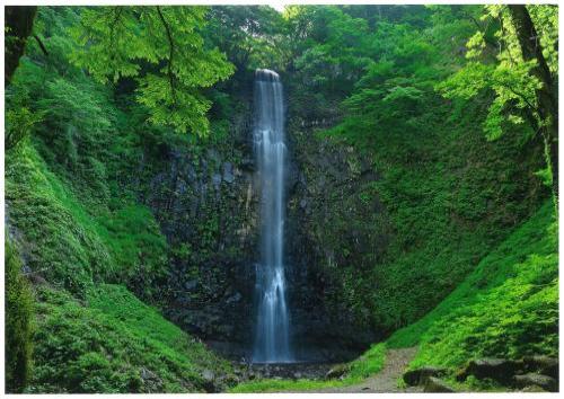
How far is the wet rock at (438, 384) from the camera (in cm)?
539.5
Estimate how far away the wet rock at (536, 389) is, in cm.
469.1
